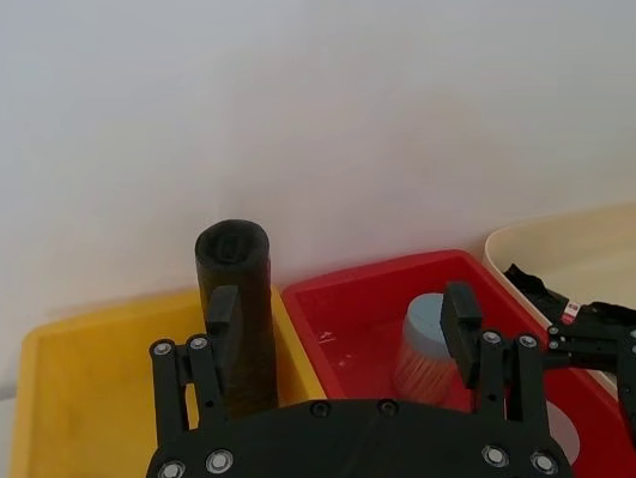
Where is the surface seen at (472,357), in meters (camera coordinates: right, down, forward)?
(0.050, 0.038, 0.150)

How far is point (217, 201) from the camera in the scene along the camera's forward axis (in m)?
0.352

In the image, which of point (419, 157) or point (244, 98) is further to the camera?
point (419, 157)

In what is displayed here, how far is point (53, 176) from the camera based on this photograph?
0.299 meters

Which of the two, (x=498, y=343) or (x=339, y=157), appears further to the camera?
(x=339, y=157)

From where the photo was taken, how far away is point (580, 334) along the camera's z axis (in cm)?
25.6

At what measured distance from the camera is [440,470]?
100 mm

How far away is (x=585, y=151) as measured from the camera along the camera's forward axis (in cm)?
46.8

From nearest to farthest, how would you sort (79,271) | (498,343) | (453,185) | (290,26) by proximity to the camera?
(498,343) → (290,26) → (79,271) → (453,185)

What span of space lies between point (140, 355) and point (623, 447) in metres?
0.363

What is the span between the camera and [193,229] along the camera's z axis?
359mm

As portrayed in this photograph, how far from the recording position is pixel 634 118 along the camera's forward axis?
46.6 centimetres

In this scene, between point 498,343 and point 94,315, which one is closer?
point 498,343

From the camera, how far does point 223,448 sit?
109 mm

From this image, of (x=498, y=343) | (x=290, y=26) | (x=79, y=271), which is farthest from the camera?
(x=79, y=271)

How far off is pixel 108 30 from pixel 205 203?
128 mm

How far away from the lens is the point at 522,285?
48.9cm

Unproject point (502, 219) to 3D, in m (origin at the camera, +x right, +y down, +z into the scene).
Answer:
(0.189, -0.019, 0.480)

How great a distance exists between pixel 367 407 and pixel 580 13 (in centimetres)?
38.9

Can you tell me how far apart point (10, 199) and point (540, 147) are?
0.433m

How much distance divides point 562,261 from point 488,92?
0.862ft

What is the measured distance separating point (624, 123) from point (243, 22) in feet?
1.305

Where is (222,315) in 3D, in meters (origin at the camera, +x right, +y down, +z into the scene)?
(-0.033, 0.026, 0.161)
